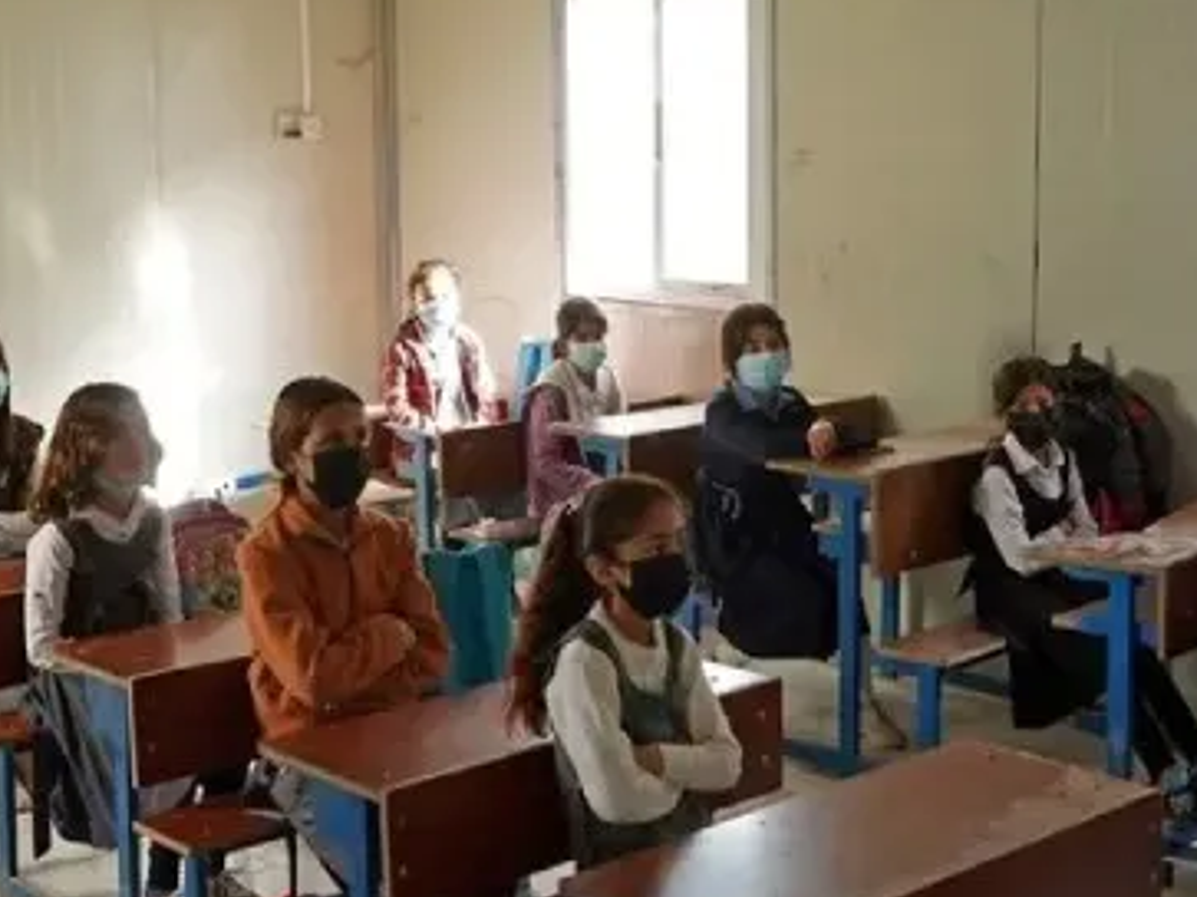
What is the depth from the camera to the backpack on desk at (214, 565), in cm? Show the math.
Opposite edges: (207, 497), (207, 613)
True size across the line of sight ≈ 23.8 cm
Size in the image = 613 − 497 = 116 px
Focal length ≈ 2110 px
Depth = focal length × true size ÷ size in the image = 2110 × 23.8 ÷ 116 = 432.9 cm
